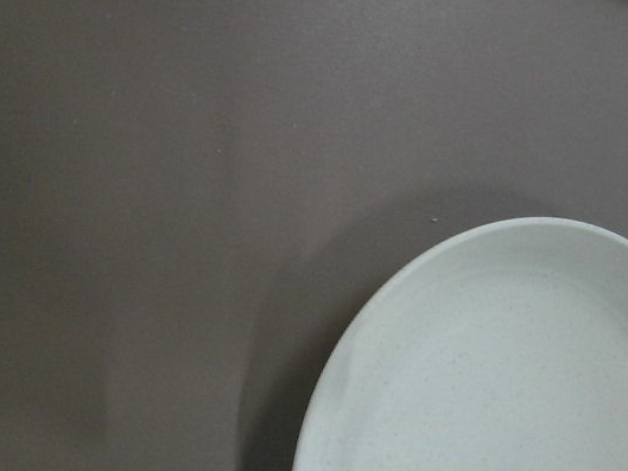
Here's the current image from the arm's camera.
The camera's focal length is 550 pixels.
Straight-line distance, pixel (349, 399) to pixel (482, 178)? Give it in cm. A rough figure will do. 11 cm
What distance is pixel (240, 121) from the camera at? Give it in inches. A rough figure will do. 8 in
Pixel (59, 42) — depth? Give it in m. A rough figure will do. 0.19 m
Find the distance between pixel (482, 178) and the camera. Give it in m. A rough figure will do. 0.23 m
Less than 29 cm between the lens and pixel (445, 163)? yes
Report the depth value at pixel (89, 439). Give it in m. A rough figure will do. 0.18 m
